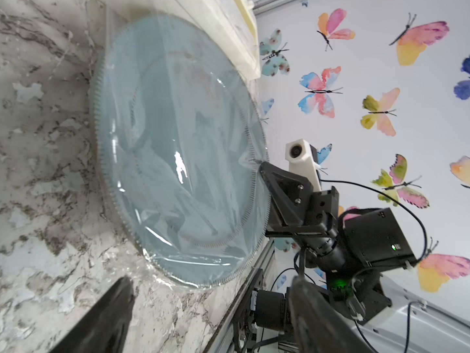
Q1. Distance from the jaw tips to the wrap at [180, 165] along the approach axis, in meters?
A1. ~0.082 m

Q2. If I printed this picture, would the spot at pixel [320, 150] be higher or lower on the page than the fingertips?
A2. higher

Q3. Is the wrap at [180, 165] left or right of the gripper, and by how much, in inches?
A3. left by 0.8 in

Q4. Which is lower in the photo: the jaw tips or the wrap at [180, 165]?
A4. the jaw tips

